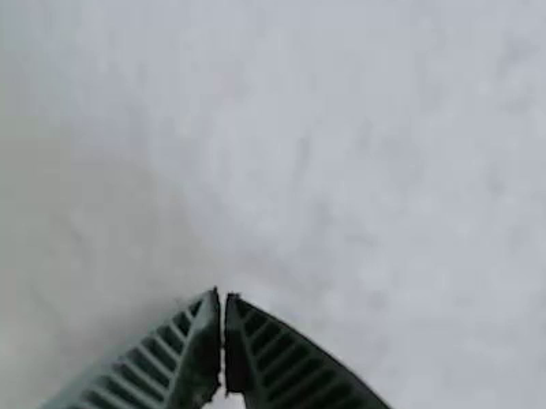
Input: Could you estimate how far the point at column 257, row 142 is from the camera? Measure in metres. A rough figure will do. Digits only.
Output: 0.12
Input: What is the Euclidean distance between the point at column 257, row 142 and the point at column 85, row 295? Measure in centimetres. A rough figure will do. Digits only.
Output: 5
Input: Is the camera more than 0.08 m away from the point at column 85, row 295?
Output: yes
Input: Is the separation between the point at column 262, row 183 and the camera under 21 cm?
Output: yes
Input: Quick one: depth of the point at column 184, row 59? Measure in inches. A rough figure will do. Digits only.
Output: 5
